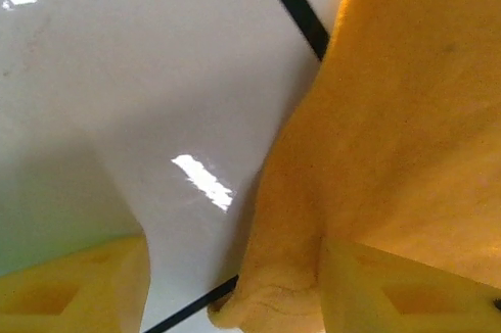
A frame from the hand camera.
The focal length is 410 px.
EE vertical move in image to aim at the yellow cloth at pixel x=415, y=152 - Up
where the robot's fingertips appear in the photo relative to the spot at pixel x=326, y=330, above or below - Above
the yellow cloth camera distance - 0.088 m
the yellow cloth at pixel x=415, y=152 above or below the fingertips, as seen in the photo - Above
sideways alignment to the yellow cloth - 0.040 m right
